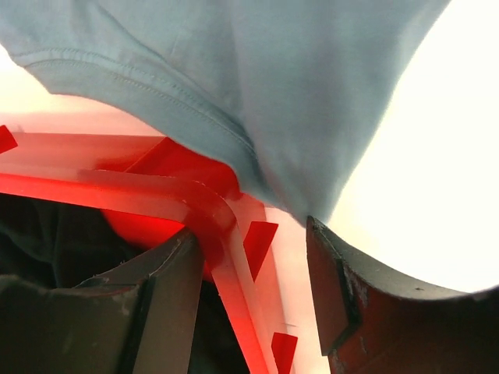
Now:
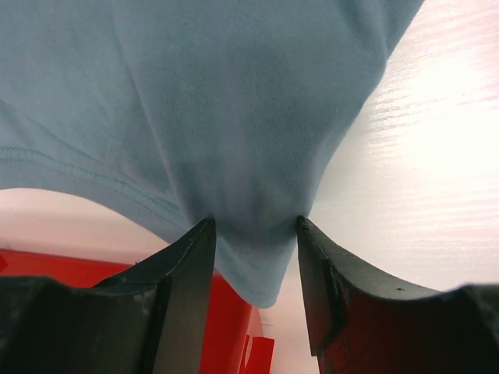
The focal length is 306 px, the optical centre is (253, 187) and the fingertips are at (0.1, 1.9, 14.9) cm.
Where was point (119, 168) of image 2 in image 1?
[183, 67]
